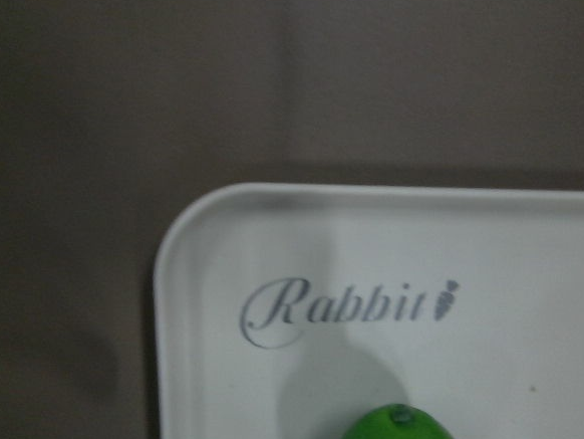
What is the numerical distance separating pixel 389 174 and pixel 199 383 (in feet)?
0.37

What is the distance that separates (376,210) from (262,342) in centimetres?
7.0

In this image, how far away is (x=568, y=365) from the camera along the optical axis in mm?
217

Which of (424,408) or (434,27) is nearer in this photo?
(434,27)

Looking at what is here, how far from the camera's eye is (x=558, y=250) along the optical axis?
206 mm

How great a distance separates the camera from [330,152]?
0.588 ft

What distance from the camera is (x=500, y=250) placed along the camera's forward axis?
0.20 metres

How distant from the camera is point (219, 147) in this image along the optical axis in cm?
17.3

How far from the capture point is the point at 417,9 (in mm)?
178

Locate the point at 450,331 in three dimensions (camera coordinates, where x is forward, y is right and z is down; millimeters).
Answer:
(202, 68, 48)

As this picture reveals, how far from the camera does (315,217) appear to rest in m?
0.18

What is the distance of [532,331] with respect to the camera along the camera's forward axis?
210 millimetres

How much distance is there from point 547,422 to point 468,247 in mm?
98

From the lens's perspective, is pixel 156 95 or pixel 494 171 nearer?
pixel 156 95

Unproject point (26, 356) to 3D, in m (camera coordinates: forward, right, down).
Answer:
(0.172, -0.100, 0.051)

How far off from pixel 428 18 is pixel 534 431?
7.49 inches

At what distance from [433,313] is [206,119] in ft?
0.41

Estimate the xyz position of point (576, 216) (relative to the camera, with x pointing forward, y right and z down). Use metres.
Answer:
(0.205, 0.124, -0.001)

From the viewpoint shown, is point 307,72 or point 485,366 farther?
point 485,366

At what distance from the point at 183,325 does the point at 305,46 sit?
115 mm

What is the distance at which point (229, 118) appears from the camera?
17.2cm
